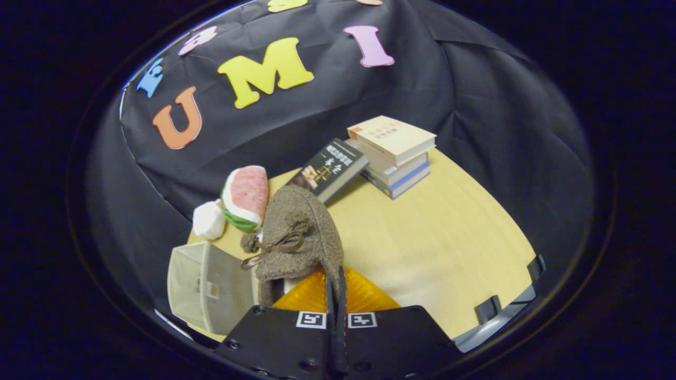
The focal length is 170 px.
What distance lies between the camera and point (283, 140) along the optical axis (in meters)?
0.685

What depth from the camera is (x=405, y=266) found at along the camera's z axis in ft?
0.982

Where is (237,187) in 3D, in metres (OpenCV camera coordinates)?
(-0.336, -0.021, 0.471)

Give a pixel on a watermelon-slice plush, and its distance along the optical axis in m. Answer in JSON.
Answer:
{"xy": [245, 198], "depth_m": 0.459}

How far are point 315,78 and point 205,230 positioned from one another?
2.573 feet

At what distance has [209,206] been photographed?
1.593 feet

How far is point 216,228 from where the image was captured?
472mm

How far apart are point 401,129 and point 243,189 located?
21.53 inches

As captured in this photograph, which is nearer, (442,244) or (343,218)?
(442,244)

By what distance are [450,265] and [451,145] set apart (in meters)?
0.914

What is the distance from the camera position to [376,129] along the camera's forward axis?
518 mm

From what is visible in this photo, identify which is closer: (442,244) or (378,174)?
(442,244)

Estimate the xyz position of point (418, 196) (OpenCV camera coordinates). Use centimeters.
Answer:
(20.9, 1.1, 44.2)

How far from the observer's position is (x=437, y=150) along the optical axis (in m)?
0.568

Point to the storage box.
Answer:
(203, 287)

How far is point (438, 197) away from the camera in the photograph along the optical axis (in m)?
0.415

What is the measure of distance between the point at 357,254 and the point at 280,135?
62.1 cm

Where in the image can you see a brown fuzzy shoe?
(301, 237)

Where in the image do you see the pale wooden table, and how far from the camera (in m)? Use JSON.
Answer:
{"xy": [449, 237], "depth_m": 0.315}

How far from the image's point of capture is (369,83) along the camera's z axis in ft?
1.907

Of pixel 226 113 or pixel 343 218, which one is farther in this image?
pixel 226 113
